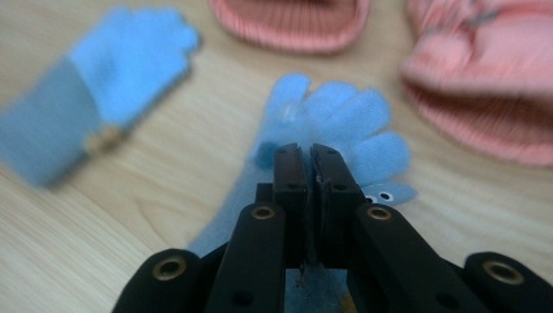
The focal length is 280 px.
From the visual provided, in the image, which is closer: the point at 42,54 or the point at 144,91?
the point at 144,91

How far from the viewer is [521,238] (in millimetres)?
126

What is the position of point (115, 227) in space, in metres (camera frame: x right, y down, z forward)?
(-0.077, 0.034, 0.134)

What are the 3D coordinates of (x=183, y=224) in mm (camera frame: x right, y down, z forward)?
(-44, 33, 134)

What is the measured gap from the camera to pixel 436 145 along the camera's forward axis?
0.149 meters

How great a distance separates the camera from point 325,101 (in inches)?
4.98

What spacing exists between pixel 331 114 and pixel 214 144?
0.221ft

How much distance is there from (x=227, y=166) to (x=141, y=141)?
52 millimetres

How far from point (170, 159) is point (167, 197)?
2.1cm

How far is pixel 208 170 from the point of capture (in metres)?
0.147

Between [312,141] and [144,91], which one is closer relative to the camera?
[312,141]

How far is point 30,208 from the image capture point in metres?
0.140

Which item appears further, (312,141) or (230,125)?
(230,125)

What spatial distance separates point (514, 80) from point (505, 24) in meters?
0.031

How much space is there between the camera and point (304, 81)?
140mm

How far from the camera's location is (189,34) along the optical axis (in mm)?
185

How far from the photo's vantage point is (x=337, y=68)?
6.91 inches
